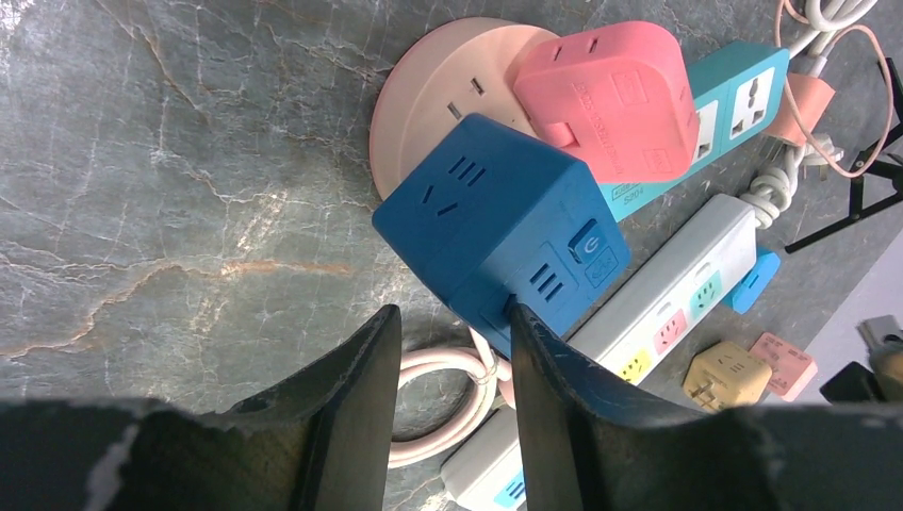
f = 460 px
Input: Would the camera flash's light be weaker by the time it reached the teal power strip than at the plug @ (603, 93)?
Output: yes
Input: Suppose a depth-based mist overlay is applied to the picture. Which of the plug or the teal power strip would be hidden less by the mist?
Output: the plug
